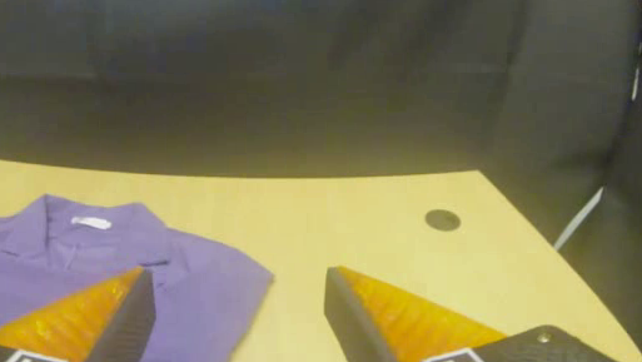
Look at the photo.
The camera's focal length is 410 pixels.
Comparing how far the spot at (96, 3) and the spot at (369, 127) are from the camera, the nearer is the spot at (96, 3).
The camera sees the spot at (105, 264) at a depth of 40.1 centimetres.
In this image, the depth of the spot at (378, 158) is roughly 64.3 centimetres.
When the spot at (548, 213) and the spot at (541, 23) are compared by camera distance, the farther is the spot at (548, 213).
